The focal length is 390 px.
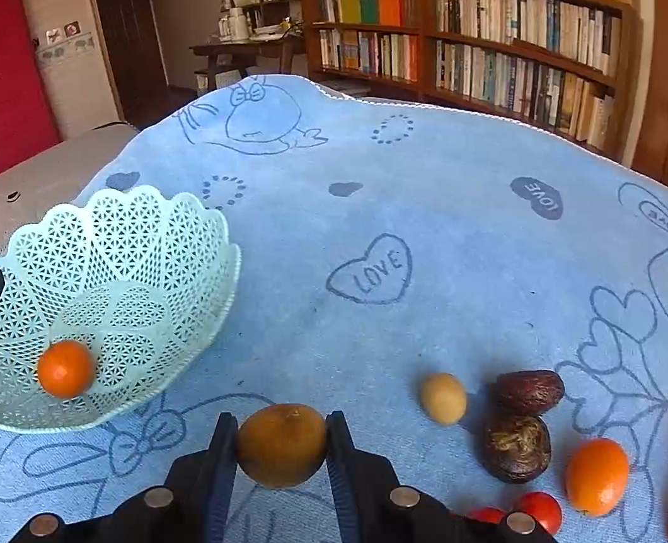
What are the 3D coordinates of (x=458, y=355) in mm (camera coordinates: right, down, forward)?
(80, 51, 233)

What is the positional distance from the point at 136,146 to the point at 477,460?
1.449 feet

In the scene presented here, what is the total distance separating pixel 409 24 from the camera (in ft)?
4.743

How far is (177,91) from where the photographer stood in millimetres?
4351

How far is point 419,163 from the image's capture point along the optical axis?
430mm

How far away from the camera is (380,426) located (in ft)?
0.648

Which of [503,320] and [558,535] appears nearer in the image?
[558,535]

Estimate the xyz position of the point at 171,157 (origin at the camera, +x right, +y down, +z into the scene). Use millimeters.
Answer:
(-172, -130, 386)

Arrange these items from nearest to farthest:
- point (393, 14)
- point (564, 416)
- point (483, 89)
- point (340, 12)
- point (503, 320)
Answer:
point (564, 416) < point (503, 320) < point (483, 89) < point (393, 14) < point (340, 12)

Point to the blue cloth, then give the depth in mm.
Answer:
(411, 174), 409 mm

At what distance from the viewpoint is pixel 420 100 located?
60.81 inches

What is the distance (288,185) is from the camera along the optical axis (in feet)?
1.285

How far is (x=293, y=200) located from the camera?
1.211ft

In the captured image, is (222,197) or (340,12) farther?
(340,12)

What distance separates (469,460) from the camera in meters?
0.179

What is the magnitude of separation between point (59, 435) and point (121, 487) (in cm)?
6.1

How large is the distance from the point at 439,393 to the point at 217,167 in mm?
333

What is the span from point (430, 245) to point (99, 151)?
1.930m

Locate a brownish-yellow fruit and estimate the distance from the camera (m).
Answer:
[282,445], 0.098 m
